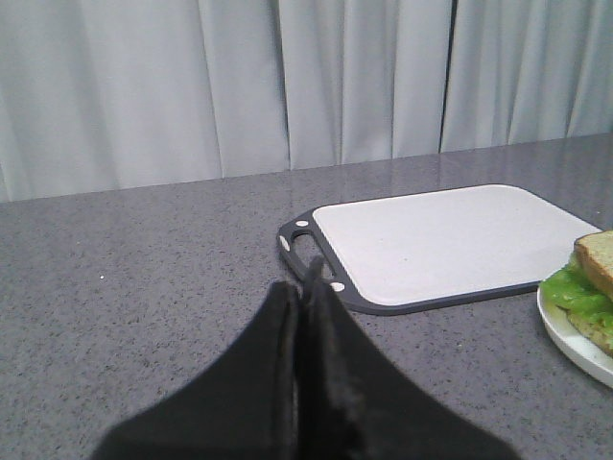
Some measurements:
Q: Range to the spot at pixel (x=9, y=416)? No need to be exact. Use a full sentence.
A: In this image, the depth of the spot at pixel (x=9, y=416) is roughly 34 cm.
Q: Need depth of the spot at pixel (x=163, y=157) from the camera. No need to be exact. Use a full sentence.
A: The range from the camera to the spot at pixel (x=163, y=157) is 74 cm.
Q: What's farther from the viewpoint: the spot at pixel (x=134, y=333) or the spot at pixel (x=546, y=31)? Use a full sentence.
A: Of the pair the spot at pixel (x=134, y=333) and the spot at pixel (x=546, y=31), the one farther out is the spot at pixel (x=546, y=31).
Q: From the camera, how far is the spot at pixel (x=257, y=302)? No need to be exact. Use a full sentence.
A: Measured from the camera, the spot at pixel (x=257, y=302) is 45 cm away.
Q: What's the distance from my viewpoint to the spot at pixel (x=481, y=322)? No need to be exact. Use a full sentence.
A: From where the picture was taken, the spot at pixel (x=481, y=322) is about 41 cm away.
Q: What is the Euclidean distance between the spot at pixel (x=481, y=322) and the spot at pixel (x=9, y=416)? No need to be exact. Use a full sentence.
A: From the spot at pixel (x=481, y=322) to the spot at pixel (x=9, y=416) it is 37 cm.
